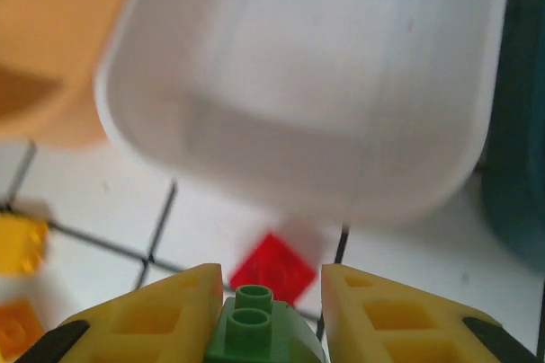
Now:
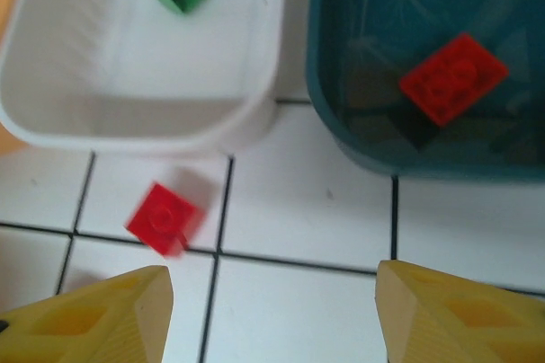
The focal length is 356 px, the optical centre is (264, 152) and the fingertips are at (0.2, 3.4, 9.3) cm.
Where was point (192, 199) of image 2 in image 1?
[305, 261]
